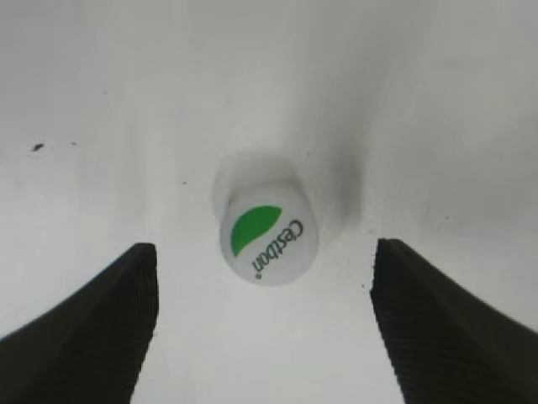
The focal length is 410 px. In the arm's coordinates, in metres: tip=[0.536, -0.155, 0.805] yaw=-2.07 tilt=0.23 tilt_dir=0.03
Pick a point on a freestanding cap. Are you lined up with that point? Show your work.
Freestanding cap: pixel (268, 239)
Spot straight below the gripper: (268, 268)
Gap right in the picture ~ 0.000 m
Gap up in the picture ~ 0.009 m
Picture right, in the arm's axes = (cos(yaw), sin(yaw)) = (cos(-2.07), sin(-2.07)) = (-0.479, -0.878)
Picture up, in the arm's axes = (-sin(yaw), cos(yaw)) = (0.878, -0.479)
Move = gap right * picture right + gap up * picture up = 0.000 * (-0.479, -0.878) + 0.009 * (0.878, -0.479) = (0.008, -0.004) m
Goal = tip + move = (0.536, -0.155) + (0.008, -0.004) = (0.544, -0.159) m
Length of the move = sqrt(0.008**2 + (-0.004)**2) = 0.009 m
Lined up (within 0.02 m)? 0.009 < 0.02, so yes
